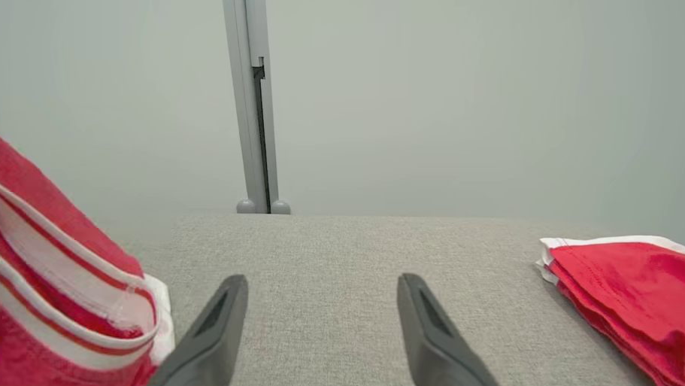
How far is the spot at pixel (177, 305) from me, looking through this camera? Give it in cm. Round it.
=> 26 cm, roughly.
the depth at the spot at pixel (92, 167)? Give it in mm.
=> Close to 757 mm.
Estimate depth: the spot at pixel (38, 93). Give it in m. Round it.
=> The depth is 0.70 m.
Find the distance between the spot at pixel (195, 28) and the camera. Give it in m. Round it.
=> 0.67 m, roughly.
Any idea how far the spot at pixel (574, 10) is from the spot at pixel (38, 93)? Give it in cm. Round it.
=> Best guess: 96 cm.
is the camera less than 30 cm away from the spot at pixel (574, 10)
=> No
